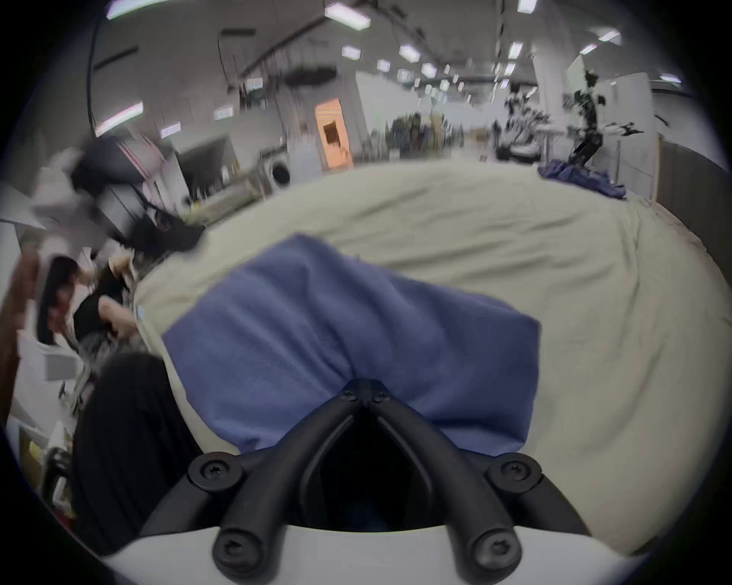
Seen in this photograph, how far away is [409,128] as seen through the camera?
521.9cm

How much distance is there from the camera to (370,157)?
598.4cm

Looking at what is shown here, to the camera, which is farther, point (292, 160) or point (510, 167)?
point (292, 160)

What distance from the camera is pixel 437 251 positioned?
0.199 meters

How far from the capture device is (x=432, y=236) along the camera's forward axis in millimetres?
225

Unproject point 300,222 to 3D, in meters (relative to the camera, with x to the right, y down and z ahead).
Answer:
(-0.115, -0.124, 0.362)

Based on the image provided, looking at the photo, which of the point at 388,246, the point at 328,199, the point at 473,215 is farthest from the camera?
the point at 328,199

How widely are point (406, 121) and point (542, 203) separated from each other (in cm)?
700.6

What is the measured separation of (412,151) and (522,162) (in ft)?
13.150

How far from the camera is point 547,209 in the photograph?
24.5 cm

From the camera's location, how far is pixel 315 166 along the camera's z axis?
2.635 meters

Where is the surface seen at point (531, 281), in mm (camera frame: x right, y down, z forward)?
(133, -10, 142)

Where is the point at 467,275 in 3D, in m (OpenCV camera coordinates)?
(0.083, -0.015, 0.164)

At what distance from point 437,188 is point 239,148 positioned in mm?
7543

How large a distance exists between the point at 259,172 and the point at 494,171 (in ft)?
10.868

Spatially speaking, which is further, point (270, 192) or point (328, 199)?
point (270, 192)

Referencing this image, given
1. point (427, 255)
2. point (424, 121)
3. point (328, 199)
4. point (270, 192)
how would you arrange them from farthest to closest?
1. point (424, 121)
2. point (270, 192)
3. point (328, 199)
4. point (427, 255)

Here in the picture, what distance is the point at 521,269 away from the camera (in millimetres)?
156

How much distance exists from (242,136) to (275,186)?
4.854 meters

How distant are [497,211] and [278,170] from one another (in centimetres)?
305.5

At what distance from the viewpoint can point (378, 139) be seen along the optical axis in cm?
564.5

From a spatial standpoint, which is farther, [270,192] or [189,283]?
[270,192]

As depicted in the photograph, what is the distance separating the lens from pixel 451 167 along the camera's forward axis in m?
0.575
